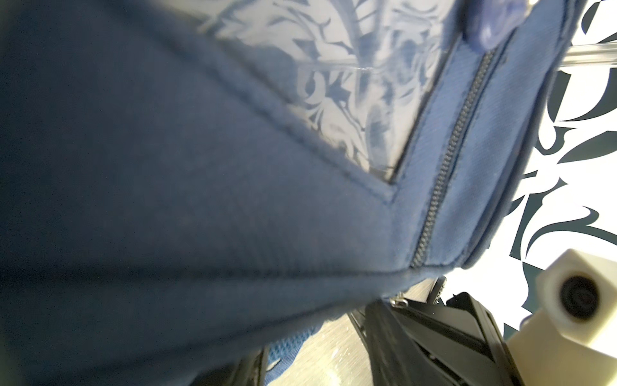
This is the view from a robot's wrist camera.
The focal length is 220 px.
Q1. distance from camera to the spot at pixel (525,258)? Measure in inches.
A1. Around 22.2 in.

Q2. Report the depth value at the spot at pixel (436,311). Measure in inches.
A2. The camera is 5.1 in from the spot at pixel (436,311).

Q3. Looking at this photo, what's the depth of the spot at pixel (380,322)? Measure in inches.
A3. Maybe 2.9 in.

